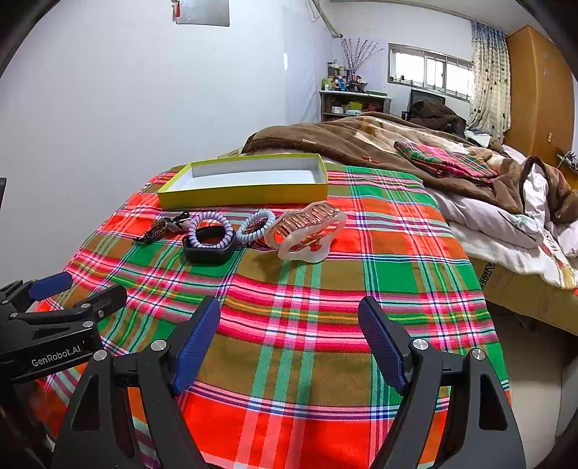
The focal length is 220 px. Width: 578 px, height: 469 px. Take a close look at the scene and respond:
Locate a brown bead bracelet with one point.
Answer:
(155, 228)

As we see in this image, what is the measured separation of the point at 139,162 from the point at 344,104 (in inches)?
85.02

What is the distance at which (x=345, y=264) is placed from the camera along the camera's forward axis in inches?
8.85

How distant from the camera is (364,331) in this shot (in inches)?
4.03

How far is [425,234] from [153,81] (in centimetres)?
117.4

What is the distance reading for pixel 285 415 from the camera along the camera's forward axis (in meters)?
0.114

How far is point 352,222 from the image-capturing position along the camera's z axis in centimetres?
28.3

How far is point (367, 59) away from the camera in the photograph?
70.42 inches

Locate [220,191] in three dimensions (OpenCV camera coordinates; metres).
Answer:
(-0.100, -0.075, 0.315)

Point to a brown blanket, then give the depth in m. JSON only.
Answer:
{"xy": [361, 141], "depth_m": 0.676}

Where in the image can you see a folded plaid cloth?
(444, 158)

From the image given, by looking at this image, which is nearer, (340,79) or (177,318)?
(177,318)

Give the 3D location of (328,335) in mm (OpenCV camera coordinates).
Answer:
(32, 74, 163)

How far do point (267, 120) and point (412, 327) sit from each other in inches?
66.30

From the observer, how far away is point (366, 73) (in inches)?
75.12

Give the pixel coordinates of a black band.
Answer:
(209,250)

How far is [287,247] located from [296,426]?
0.149 metres

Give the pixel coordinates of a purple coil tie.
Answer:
(210, 229)

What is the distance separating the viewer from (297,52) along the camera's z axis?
143.5 centimetres

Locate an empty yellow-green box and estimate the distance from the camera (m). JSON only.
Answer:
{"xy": [249, 194], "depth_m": 0.318}

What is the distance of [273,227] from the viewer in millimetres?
216

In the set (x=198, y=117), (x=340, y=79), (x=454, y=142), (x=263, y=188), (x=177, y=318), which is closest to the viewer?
(x=177, y=318)

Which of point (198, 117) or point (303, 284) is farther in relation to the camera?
point (198, 117)
